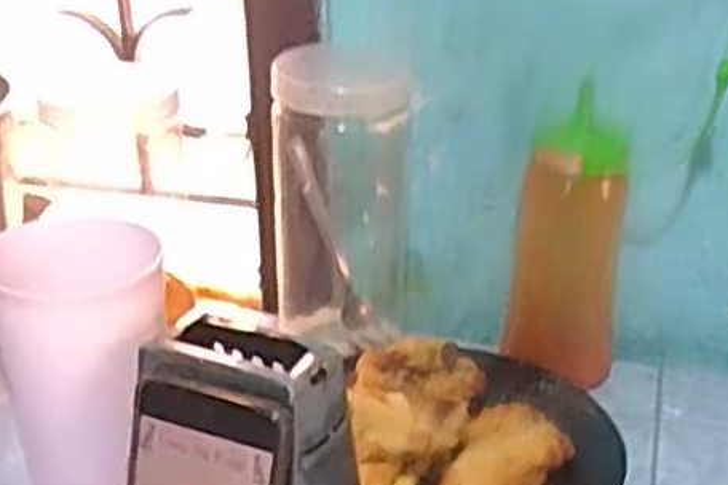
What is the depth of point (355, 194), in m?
0.71
